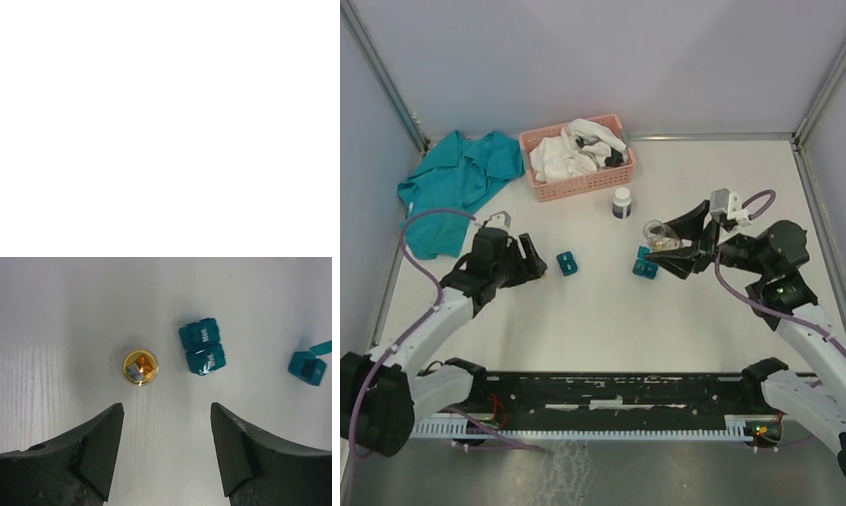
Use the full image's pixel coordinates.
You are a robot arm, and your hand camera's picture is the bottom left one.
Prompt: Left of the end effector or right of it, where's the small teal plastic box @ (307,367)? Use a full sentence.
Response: With respect to the fingers, the small teal plastic box @ (307,367) is located on the right.

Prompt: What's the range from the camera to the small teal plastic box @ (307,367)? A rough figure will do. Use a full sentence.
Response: The camera sees the small teal plastic box @ (307,367) at a depth of 0.31 m.

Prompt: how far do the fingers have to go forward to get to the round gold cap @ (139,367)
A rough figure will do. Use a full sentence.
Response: The fingertips would come level with the round gold cap @ (139,367) after a forward move of 0.06 m.

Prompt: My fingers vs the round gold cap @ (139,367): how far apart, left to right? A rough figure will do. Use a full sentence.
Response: Seen from the wrist camera, the round gold cap @ (139,367) is offset from the fingertips by 0.03 m left.

